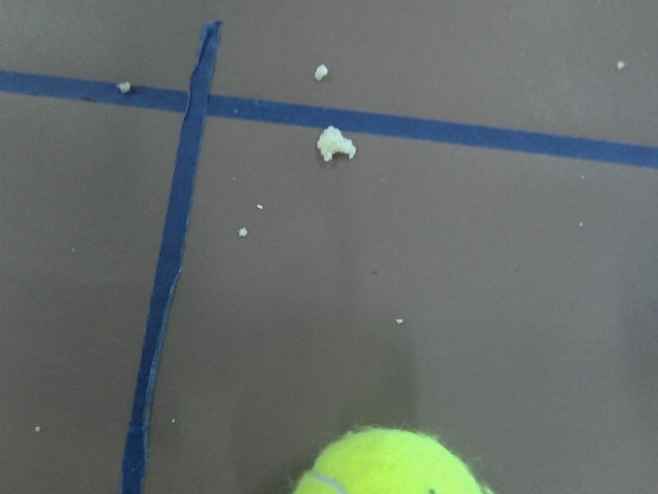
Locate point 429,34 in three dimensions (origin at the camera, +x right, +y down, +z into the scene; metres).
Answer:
(0.045, -0.097, 0.215)

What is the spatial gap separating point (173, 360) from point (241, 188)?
0.074m

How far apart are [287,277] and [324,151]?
55 mm

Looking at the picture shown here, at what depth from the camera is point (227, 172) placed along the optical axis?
20.2cm

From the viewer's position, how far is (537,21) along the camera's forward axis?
217 mm

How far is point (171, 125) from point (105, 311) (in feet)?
0.269

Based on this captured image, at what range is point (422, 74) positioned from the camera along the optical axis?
0.694 ft

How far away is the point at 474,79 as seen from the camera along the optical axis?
212 mm

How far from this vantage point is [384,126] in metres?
0.207

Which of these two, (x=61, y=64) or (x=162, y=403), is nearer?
(x=162, y=403)

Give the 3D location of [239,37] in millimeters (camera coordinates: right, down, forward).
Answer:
(-40, -94, 212)

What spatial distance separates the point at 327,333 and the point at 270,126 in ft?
0.299

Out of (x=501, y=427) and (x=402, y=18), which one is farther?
(x=402, y=18)

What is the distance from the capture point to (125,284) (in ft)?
0.633

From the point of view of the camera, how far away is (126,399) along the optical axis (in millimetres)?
186

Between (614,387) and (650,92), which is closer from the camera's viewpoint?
(614,387)

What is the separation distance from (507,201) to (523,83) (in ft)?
0.180

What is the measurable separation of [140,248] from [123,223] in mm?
13

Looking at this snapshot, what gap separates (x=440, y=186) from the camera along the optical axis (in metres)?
0.203

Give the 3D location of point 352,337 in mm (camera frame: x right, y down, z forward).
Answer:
(9, 35, 192)

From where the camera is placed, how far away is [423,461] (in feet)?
0.494
